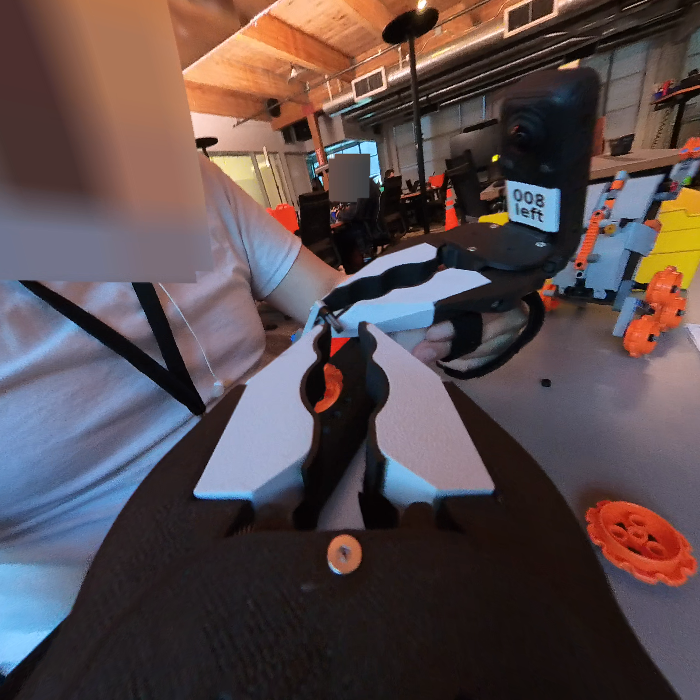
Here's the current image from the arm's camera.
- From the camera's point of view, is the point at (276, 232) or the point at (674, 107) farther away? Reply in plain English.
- That would be the point at (674, 107).
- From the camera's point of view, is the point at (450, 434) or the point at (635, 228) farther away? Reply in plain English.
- That would be the point at (635, 228).
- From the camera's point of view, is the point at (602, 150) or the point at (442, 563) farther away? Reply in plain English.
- That would be the point at (602, 150).
